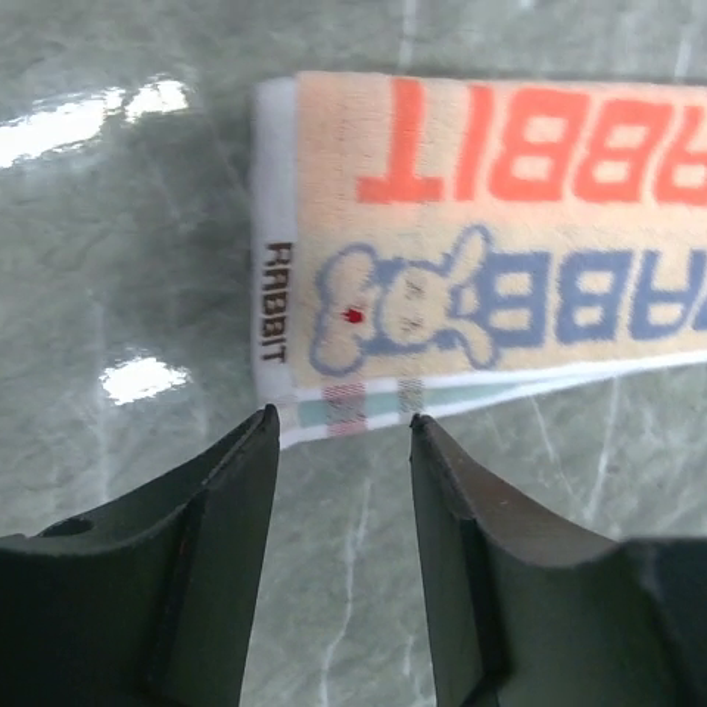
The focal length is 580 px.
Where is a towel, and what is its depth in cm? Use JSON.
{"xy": [475, 243], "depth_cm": 22.3}
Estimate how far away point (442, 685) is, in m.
0.086
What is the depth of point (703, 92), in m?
0.233
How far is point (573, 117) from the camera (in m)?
0.213
